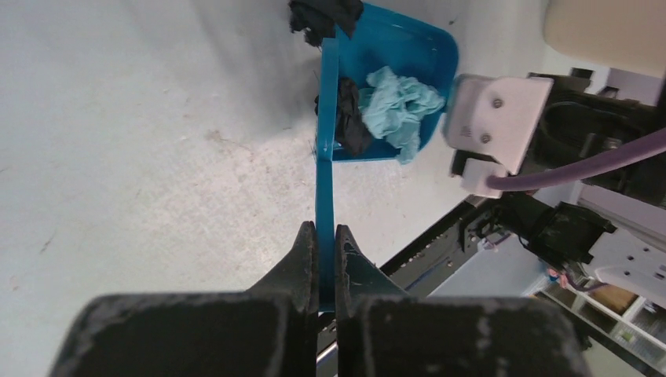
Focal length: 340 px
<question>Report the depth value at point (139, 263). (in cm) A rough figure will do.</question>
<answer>Estimated at 25 centimetres.</answer>
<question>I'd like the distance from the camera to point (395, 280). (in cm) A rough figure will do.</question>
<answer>47 centimetres.</answer>
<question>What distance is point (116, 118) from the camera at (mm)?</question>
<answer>Somewhere near 198 millimetres.</answer>
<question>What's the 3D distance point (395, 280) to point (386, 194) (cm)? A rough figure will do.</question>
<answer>16 centimetres</answer>
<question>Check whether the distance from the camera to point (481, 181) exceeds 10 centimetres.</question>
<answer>Yes</answer>
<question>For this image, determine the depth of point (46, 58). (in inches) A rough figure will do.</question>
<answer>Approximately 7 inches.</answer>
